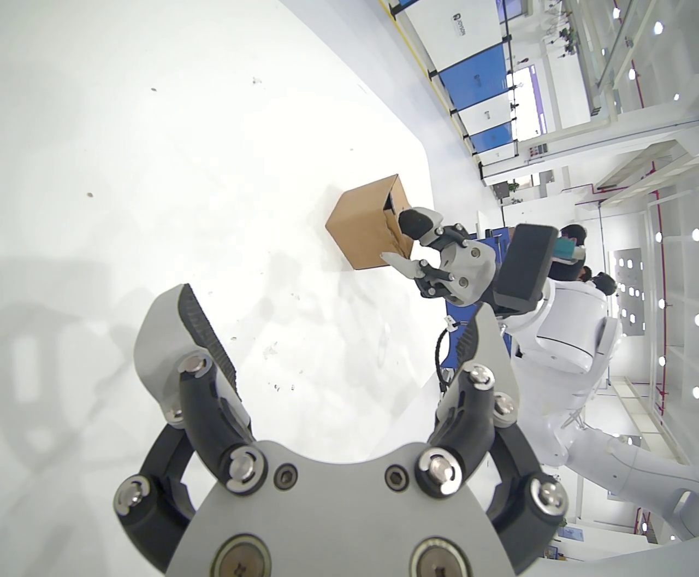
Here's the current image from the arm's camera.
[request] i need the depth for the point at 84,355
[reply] ~5.4 inches.
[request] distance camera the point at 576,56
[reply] ~160.9 inches.
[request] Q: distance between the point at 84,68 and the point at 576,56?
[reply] ~283.1 inches.
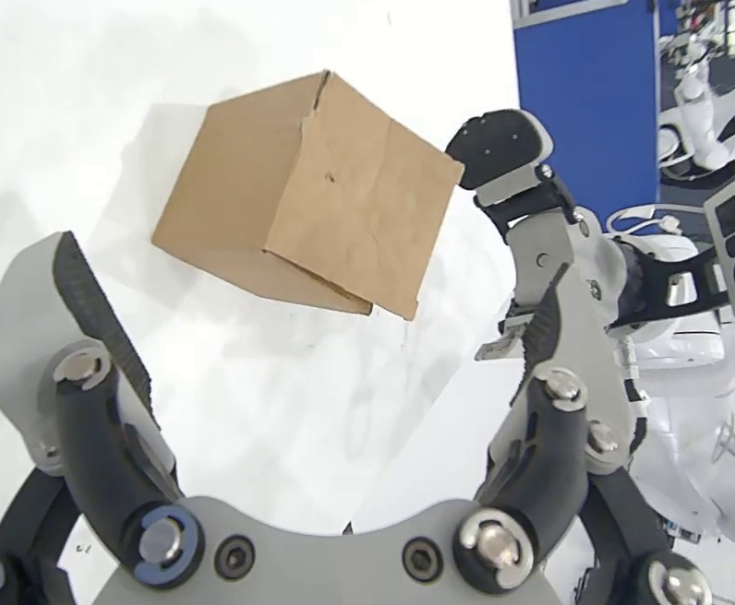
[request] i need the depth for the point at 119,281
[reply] ~7.5 inches.
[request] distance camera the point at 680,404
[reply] ~14.8 inches.
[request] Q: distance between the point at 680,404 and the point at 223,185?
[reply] ~15.3 inches.
